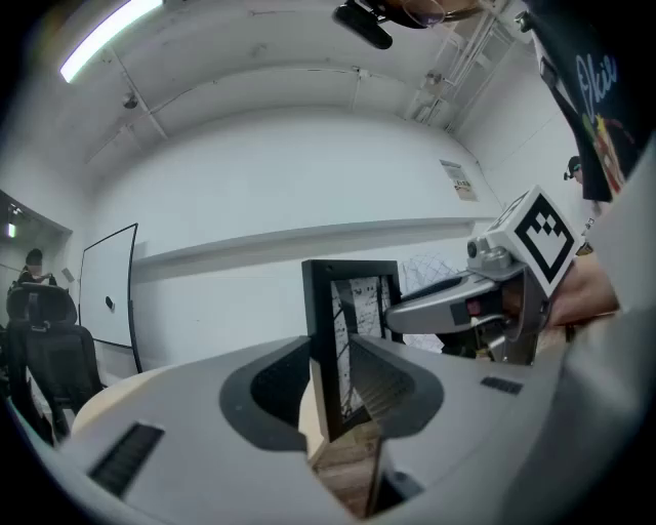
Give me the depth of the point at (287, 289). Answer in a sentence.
The point at (287, 289) lies at roughly 40.5 in from the camera.
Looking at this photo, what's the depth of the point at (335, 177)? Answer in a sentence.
The z-distance from the camera to the point at (335, 177) is 42.9 in.
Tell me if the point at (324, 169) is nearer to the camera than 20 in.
no
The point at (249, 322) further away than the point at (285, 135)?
no
